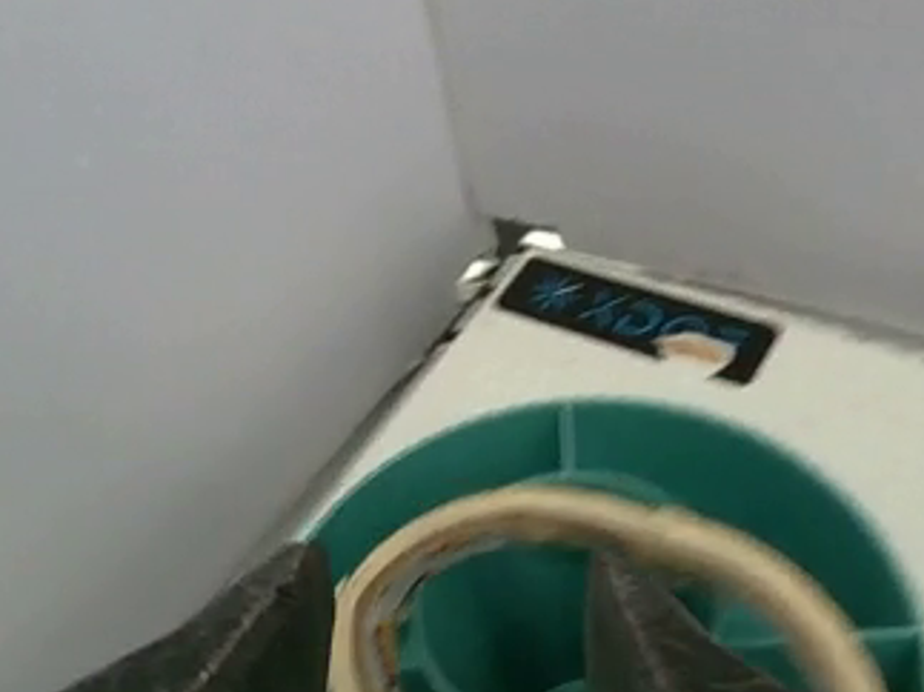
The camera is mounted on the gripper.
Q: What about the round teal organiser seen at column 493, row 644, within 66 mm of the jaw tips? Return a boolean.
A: false
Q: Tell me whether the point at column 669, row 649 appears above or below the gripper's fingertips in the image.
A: below
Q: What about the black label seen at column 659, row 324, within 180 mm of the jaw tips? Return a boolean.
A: false
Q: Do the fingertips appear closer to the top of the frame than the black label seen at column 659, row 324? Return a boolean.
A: false
